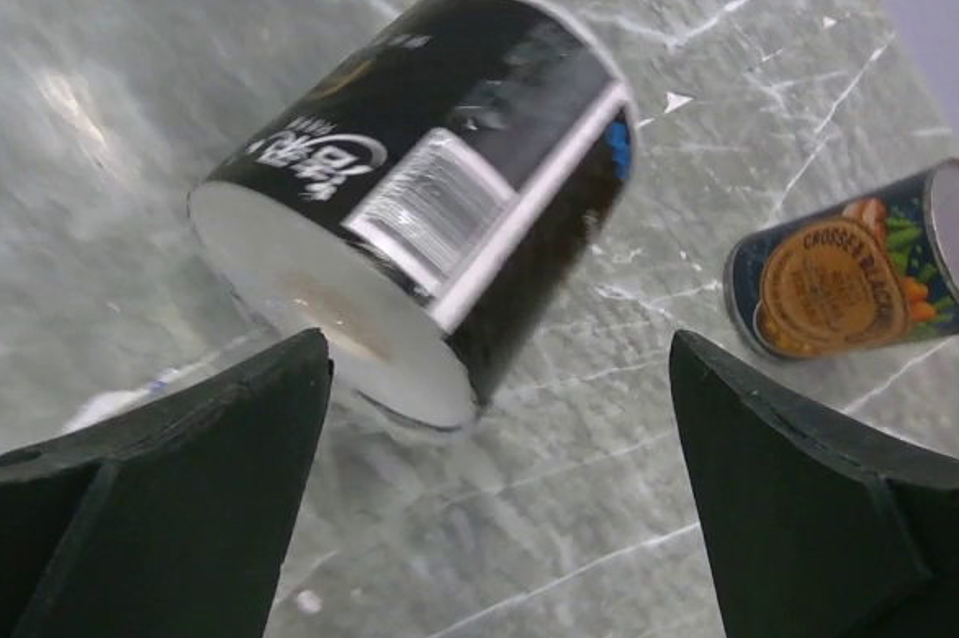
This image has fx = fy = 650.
Camera's view: is leftward or rightward the way to push the tin can located at <920, 260> so it ends up touching the dark-labelled can located at <411, 213>?

Leftward.

If the tin can located at <920, 260> were pushed a little toward the right edge of the frame, would it get farther from the centre?

Yes.

